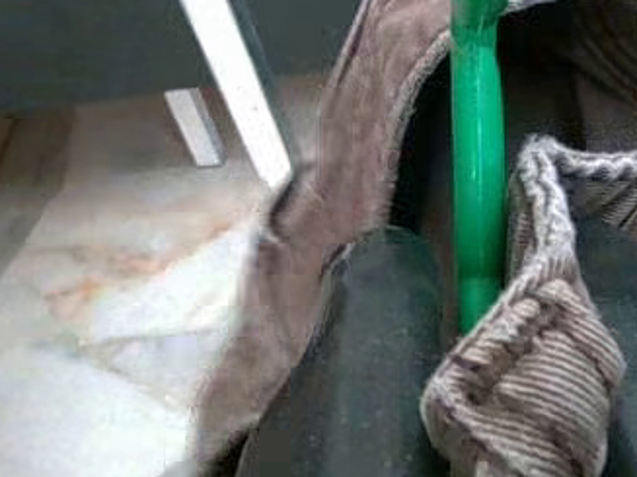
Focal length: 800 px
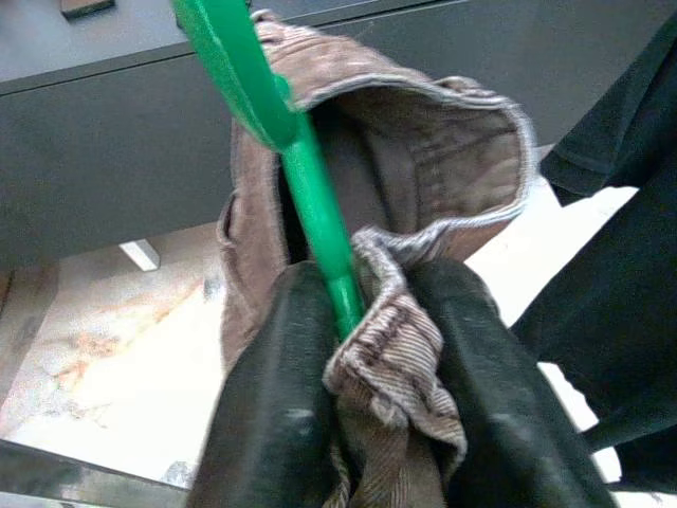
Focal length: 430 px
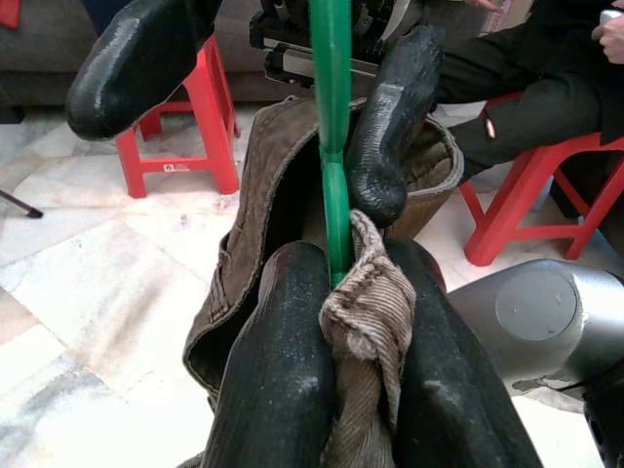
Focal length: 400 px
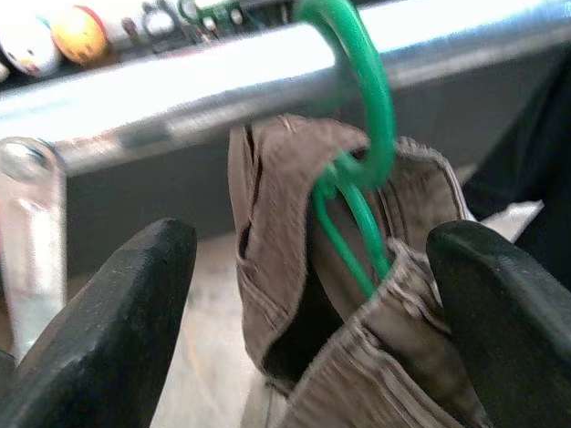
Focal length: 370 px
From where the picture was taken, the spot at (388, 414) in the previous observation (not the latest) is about 0.057 metres away.
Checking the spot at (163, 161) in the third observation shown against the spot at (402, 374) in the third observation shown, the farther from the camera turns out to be the spot at (163, 161) in the third observation shown.
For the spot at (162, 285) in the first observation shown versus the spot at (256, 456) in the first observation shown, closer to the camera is the spot at (256, 456) in the first observation shown.
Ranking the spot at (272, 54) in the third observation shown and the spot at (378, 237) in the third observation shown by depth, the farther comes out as the spot at (272, 54) in the third observation shown.
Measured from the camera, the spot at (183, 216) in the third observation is 1.169 metres away.
